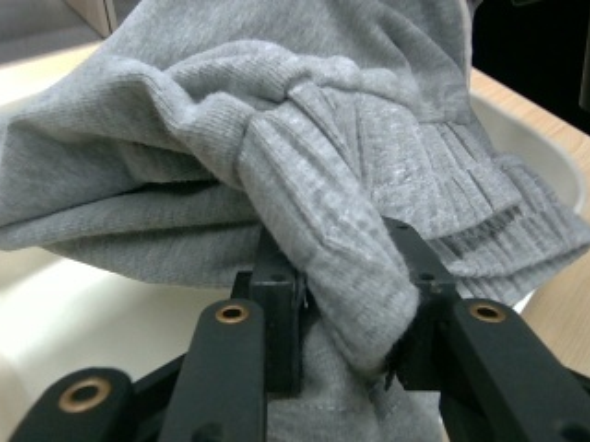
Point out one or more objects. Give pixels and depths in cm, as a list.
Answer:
- single grey knit garment (281, 139): 8.9 cm

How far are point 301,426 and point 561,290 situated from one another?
268 millimetres

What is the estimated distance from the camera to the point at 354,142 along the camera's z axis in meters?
0.12

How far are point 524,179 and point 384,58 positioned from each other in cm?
7.3

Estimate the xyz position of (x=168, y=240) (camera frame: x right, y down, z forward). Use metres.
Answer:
(-0.038, 0.006, 0.121)

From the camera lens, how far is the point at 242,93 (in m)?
0.10

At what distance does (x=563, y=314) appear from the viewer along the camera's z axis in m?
0.26

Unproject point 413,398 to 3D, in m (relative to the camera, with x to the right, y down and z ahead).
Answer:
(0.026, 0.039, 0.087)

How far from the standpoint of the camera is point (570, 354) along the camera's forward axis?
0.797 feet

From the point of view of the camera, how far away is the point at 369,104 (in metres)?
0.12

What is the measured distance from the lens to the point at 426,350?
0.08 metres

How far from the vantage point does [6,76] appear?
327 millimetres

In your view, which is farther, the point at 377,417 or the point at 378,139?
the point at 378,139

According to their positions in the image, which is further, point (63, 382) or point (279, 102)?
point (279, 102)

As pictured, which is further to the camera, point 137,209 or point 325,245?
point 137,209

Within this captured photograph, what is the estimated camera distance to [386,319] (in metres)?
0.07

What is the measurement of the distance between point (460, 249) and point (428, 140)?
4.3cm
